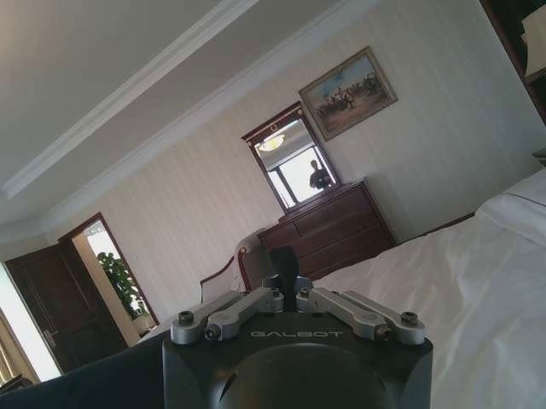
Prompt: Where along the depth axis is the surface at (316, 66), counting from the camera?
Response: 3.41 m.

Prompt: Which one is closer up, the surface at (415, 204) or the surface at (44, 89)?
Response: The surface at (44, 89).

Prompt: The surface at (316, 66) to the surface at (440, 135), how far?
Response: 1.39 m.

